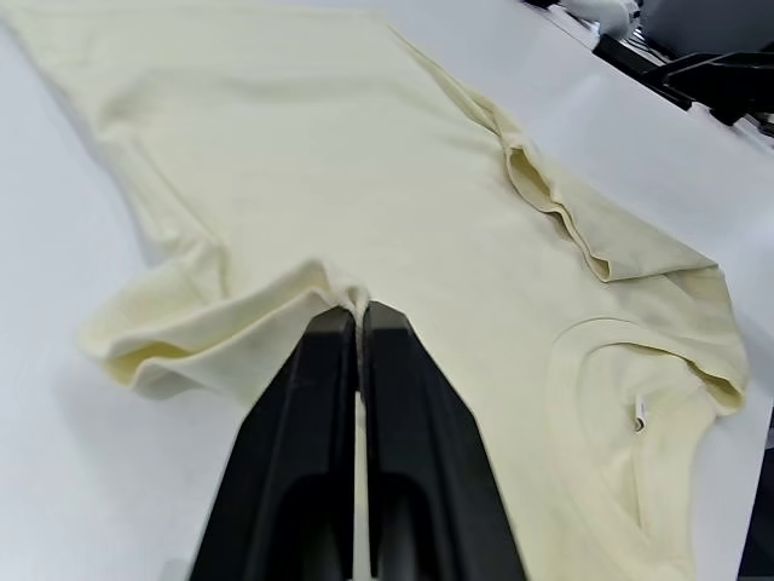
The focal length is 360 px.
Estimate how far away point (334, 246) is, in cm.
20.6
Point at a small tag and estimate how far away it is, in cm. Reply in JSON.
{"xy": [641, 418], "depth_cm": 19.9}
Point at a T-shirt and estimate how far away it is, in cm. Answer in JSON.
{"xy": [292, 120], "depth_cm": 25.9}
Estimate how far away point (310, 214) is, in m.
0.21
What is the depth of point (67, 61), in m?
0.22
